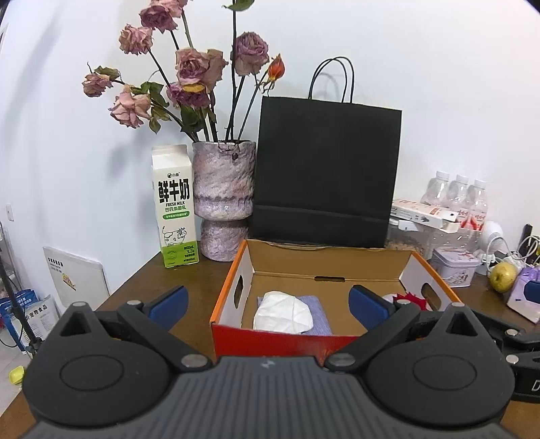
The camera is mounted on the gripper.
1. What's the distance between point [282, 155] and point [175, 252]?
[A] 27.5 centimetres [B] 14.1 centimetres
A
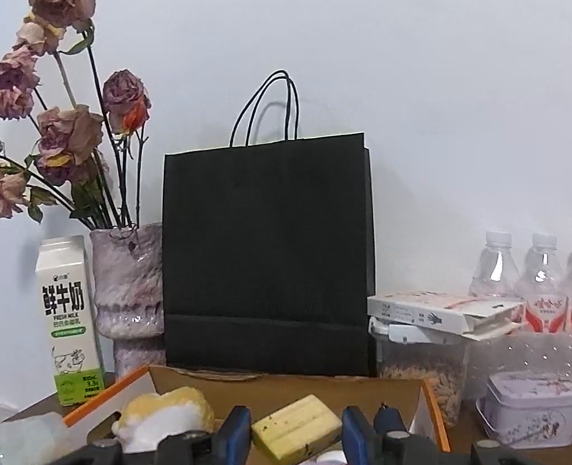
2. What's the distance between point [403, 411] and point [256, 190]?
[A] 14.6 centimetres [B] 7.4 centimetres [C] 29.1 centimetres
C
